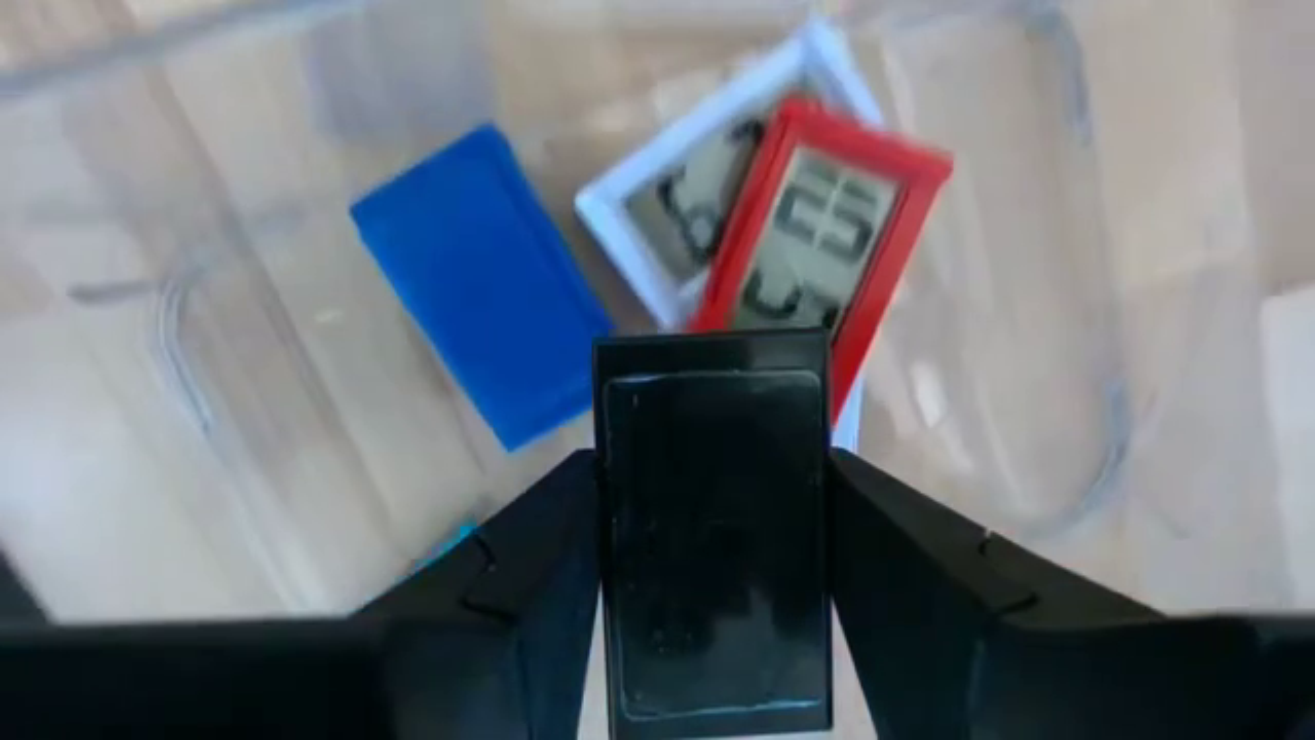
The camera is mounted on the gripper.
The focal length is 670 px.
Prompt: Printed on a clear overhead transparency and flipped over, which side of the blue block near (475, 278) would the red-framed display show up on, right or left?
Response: Left

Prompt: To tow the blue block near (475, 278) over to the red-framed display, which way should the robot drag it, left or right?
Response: Right

